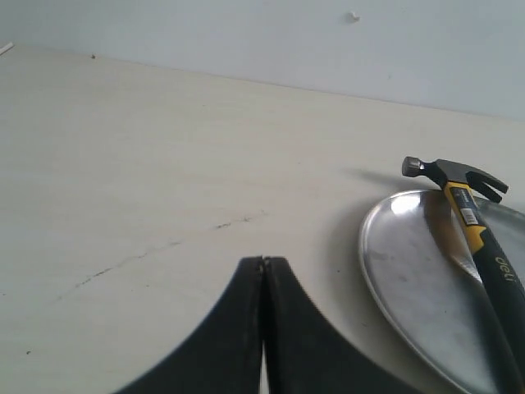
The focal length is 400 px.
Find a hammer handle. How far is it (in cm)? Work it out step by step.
Position in the image: (502, 283)
Opposite edges: (483, 283), (514, 271)
Size in the image = √((514 - 483)² + (283 - 271)²) = 33 px
Real size ≈ 2.7 cm
Distance from the camera = focal length × real size / size in the image = 400 × 2.7 / 33 = 32.7 cm
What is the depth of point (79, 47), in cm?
63.7
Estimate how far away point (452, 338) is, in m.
0.32
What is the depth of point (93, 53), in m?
0.64
